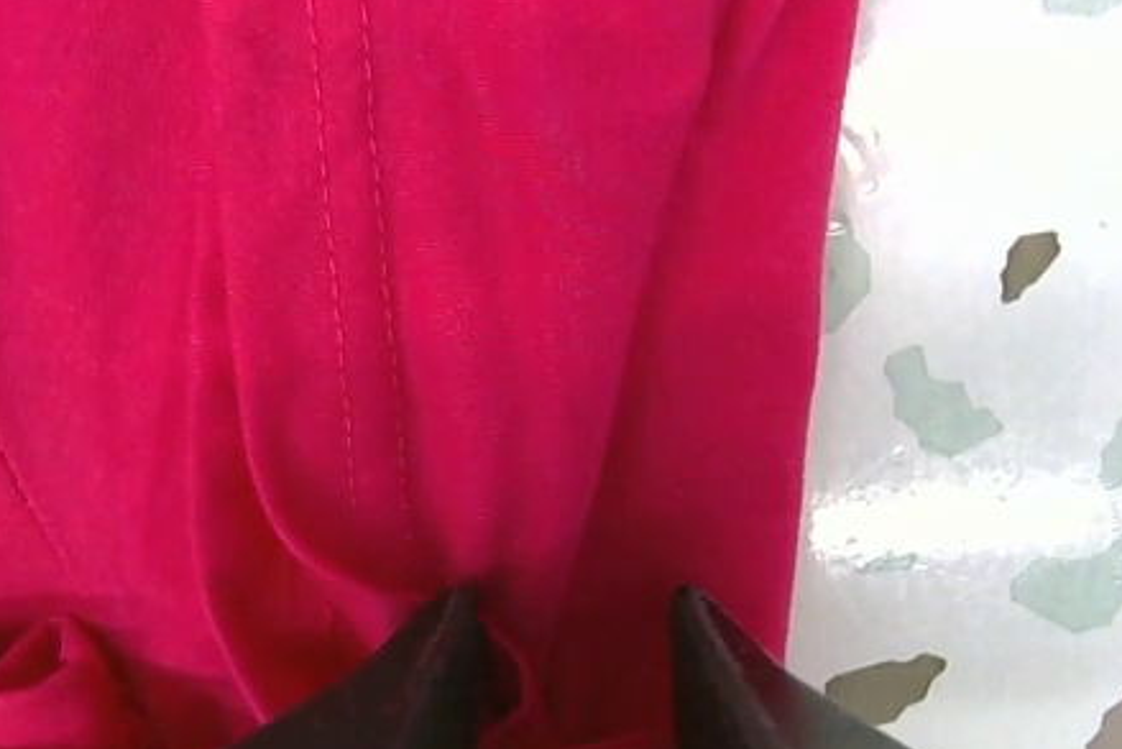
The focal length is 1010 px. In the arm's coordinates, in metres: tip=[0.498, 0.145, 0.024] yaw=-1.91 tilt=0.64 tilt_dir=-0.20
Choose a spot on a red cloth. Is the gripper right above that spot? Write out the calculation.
Red cloth: at (261, 254)
Going straight down, the gripper lands at: (570, 614)
Error right in the picture: about -0.039 m
Error up in the picture: about 0.052 m
Picture right, in the arm's axes = (cos(yaw), sin(yaw)) = (cos(-1.91), sin(-1.91)) = (-0.333, -0.943)
Picture up, in the arm's axes = (-sin(yaw), cos(yaw)) = (0.943, -0.333)
Move = error right * picture right + error up * picture up = -0.039 * (-0.333, -0.943) + 0.052 * (0.943, -0.333) = (0.062, 0.019) m
Target = tip + move = (0.498, 0.145) + (0.062, 0.019) = (0.560, 0.164) m
Distance to move = sqrt(0.062^2 + 0.019^2) = 0.065 m
Lined up (within 0.02 m)? 0.065 >= 0.02, so no
